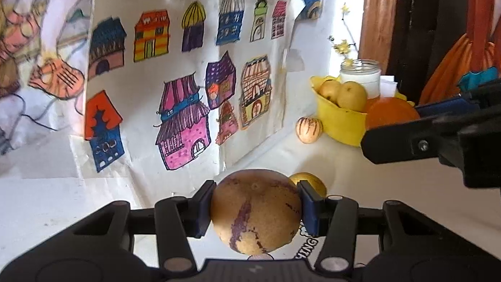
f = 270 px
Input: Quick check: width of the striped fruit seen at [308, 128]?
Output: 54 millimeters
Input: What distance separates the yellow bowl from the camera?
Output: 476 millimeters
Input: Could you check which is nearer to the camera, the small yellow fruit seen at [352, 95] or the striped fruit seen at [308, 128]?
Output: the small yellow fruit
